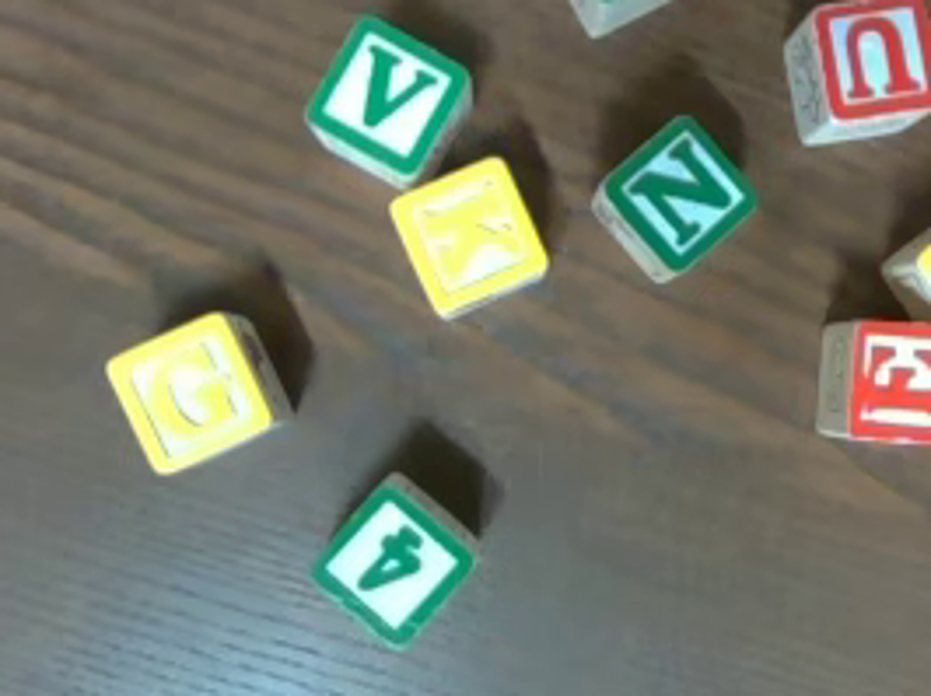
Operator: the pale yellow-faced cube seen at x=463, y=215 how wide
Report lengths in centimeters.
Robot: About 2.9 centimeters across.
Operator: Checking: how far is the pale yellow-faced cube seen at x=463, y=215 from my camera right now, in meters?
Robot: The camera is 0.275 meters from the pale yellow-faced cube seen at x=463, y=215.
